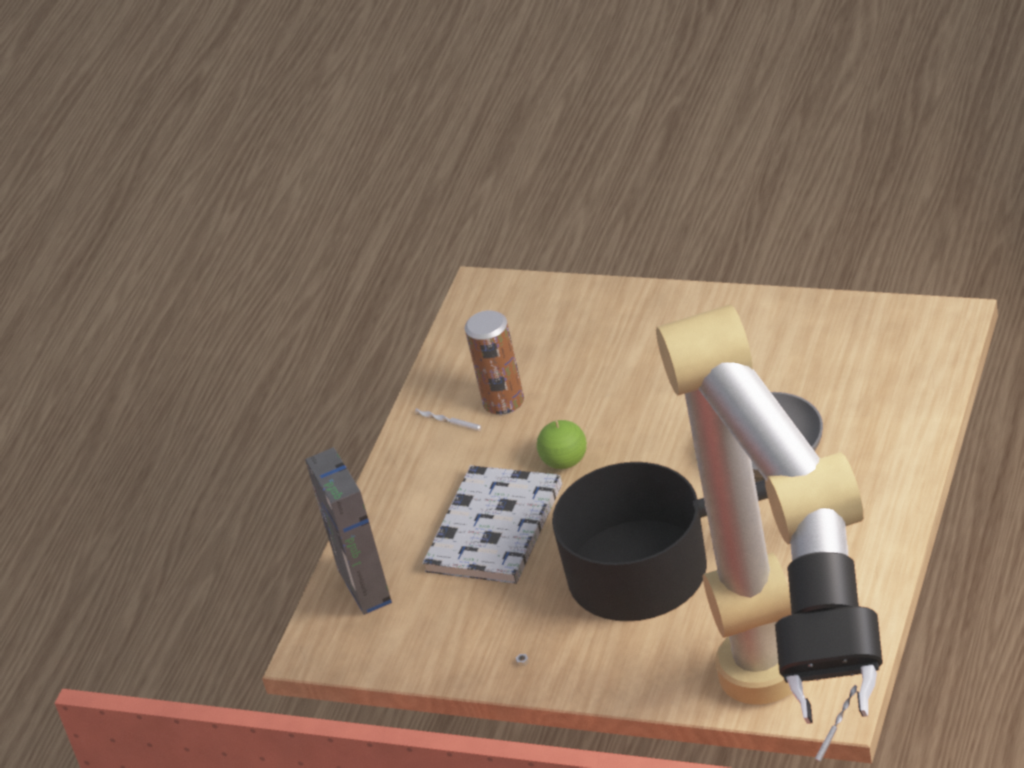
[request] Could you figure out which of the can at 494,362 and the surface at 398,329 is farther away?
[a] the surface at 398,329
[b] the can at 494,362
[reply] [a]
[request] Does the book at 493,524 fall at a range of less than 200 centimetres from the camera?
[a] Yes
[b] No
[reply] [b]
[request] Depth to the pot at 632,540, please.
[a] 353 centimetres
[b] 1502 centimetres
[c] 728 centimetres
[reply] [a]
